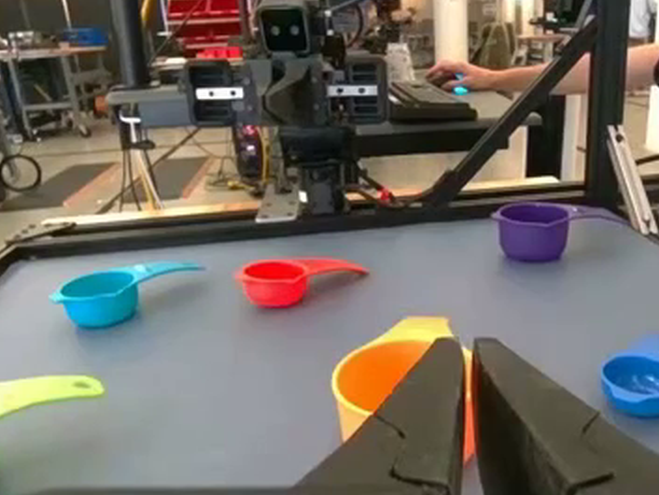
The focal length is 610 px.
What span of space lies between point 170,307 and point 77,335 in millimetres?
80

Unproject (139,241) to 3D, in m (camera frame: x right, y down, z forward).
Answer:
(-0.222, -0.006, 0.752)

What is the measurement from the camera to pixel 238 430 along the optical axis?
1.288ft

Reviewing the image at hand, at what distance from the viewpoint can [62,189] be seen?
13.994 feet

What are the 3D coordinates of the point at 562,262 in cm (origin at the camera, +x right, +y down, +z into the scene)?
(23.7, 1.5, 58.7)

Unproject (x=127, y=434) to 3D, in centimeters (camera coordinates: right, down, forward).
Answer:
(-12.7, 12.0, 40.4)

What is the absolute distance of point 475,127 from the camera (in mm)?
1060

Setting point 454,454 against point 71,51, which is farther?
point 71,51

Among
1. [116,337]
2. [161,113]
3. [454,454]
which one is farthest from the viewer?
[161,113]

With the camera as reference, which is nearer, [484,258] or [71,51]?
[484,258]

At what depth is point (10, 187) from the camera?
14.196ft

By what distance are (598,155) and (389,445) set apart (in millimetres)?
754

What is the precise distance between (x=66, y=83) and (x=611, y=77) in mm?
5195

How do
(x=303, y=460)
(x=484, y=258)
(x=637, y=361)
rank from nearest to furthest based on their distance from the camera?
1. (x=303, y=460)
2. (x=637, y=361)
3. (x=484, y=258)

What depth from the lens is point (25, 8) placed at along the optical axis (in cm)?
475.9

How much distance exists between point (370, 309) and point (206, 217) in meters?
0.343

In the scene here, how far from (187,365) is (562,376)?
0.917ft

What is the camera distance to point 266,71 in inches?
21.72

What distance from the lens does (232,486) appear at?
1.130ft

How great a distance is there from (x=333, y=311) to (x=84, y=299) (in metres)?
0.209

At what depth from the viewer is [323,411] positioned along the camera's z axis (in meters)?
0.398

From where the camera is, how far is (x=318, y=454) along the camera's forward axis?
14.19 inches

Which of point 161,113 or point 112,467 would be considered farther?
point 161,113
